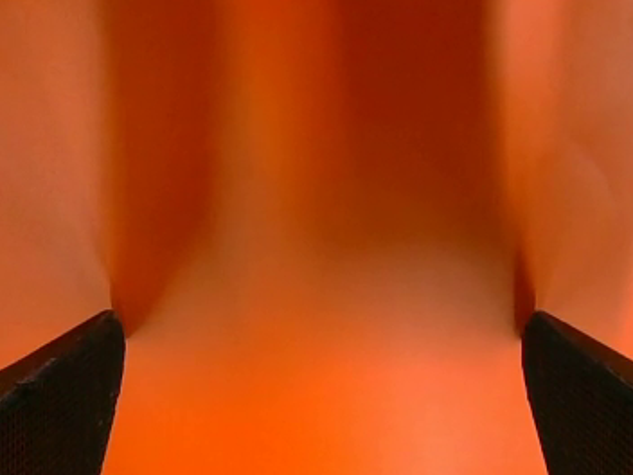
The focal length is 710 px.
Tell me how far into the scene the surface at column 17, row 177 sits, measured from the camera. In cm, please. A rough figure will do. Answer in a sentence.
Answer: Along the camera's viewing axis, the surface at column 17, row 177 is 13 cm out.
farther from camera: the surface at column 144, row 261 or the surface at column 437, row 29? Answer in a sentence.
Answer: Of the surface at column 144, row 261 and the surface at column 437, row 29, the more remote from the camera is the surface at column 144, row 261.
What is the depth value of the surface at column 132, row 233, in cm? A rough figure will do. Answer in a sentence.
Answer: The surface at column 132, row 233 appears at a camera distance of 14 cm.
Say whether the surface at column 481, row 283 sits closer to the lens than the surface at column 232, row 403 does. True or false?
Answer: true
